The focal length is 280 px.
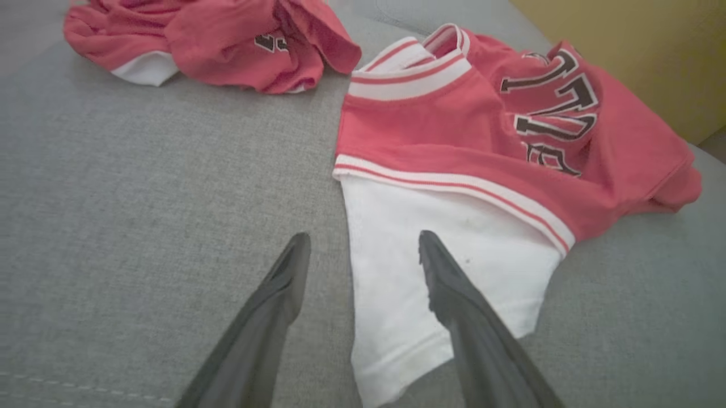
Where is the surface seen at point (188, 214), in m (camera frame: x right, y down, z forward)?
(-0.086, -0.001, 0.134)

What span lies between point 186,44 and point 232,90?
0.115 feet

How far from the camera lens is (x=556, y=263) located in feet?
0.494

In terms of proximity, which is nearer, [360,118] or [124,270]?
[124,270]

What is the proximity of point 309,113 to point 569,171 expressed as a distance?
7.30 inches

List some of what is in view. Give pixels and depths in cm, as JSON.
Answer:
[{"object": "garment", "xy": [454, 129], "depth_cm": 18.0}]

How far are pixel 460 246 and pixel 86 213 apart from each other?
7.24 inches

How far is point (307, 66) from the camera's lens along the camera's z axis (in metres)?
0.199

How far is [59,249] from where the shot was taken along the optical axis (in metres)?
0.114

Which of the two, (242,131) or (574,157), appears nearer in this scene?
(242,131)

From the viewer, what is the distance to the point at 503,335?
2.51 inches

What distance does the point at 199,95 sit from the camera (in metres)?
0.176

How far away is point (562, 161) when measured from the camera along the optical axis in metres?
0.188

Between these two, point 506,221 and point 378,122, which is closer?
point 506,221

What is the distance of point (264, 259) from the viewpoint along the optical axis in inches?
5.25

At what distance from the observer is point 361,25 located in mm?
323

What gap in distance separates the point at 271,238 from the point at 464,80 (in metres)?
0.158

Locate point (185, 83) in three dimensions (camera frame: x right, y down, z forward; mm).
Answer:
(-117, -88, 179)
